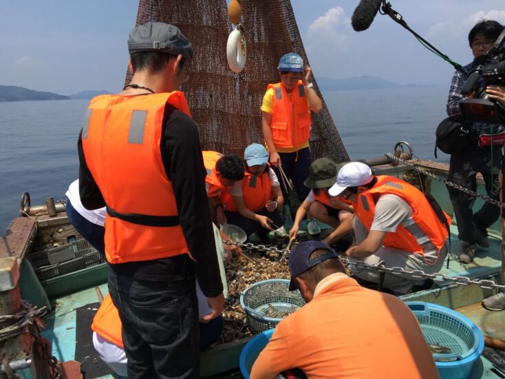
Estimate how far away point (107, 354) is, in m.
2.387
